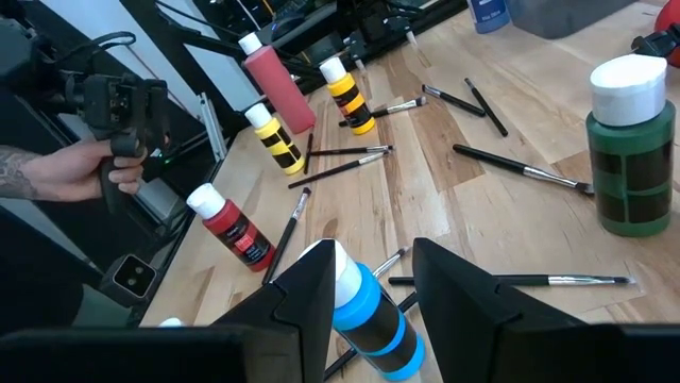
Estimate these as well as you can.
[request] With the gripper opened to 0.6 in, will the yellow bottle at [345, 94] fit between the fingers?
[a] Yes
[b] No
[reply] [b] No
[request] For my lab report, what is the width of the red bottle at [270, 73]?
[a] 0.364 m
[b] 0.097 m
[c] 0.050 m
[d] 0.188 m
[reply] [c] 0.050 m
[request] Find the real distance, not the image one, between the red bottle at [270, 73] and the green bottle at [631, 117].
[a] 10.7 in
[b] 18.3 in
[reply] [b] 18.3 in
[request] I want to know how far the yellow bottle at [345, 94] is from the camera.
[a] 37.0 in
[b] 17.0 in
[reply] [b] 17.0 in
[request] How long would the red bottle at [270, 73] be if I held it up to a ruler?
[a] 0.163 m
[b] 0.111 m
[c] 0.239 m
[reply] [a] 0.163 m
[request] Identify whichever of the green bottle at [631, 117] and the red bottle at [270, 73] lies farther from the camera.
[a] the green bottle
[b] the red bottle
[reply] [b] the red bottle
